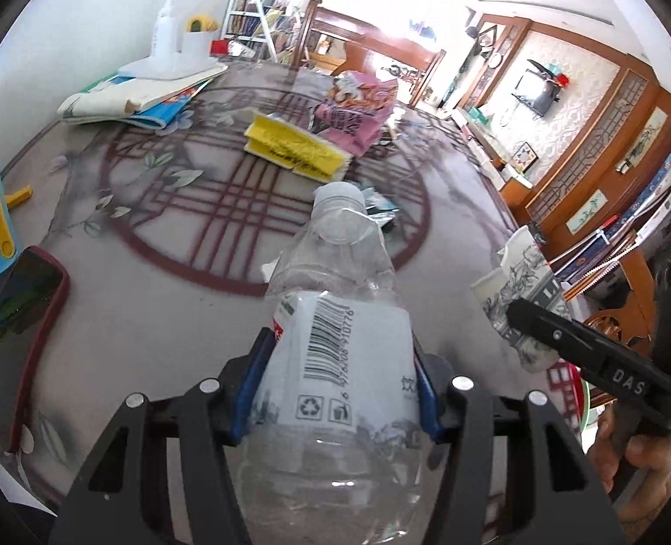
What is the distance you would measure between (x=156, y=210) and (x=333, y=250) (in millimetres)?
184

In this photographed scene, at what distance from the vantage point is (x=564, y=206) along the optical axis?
173.9 cm

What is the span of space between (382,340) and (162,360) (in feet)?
0.46

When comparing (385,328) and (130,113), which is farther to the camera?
(130,113)

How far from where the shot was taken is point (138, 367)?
13.1 cm

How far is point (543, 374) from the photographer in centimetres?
24.0

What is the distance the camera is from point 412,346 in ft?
0.30

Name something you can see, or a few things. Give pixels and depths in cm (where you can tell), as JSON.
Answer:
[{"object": "small foil scrap", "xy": [379, 209], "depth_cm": 24.0}, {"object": "pink wrapper", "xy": [357, 108], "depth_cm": 29.5}, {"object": "cup", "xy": [518, 288], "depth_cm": 14.3}, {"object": "dark red case", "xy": [29, 292]}, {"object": "yellow packet", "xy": [295, 148], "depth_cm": 25.8}, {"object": "clear empty plastic bottle", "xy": [339, 323]}]

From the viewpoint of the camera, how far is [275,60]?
0.85 m

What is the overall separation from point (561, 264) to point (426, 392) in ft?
8.02

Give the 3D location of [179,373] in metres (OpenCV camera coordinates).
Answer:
(-0.099, 0.065, 0.141)

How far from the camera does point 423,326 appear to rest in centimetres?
22.4

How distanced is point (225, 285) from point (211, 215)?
0.237 feet

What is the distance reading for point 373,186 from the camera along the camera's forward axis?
0.32 meters

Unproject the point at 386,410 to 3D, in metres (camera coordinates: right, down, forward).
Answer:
(0.016, 0.043, 0.074)

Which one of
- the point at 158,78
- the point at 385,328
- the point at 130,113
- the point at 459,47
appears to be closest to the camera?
the point at 385,328

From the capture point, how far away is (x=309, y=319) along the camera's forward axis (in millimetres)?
88

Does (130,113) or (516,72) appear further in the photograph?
(516,72)
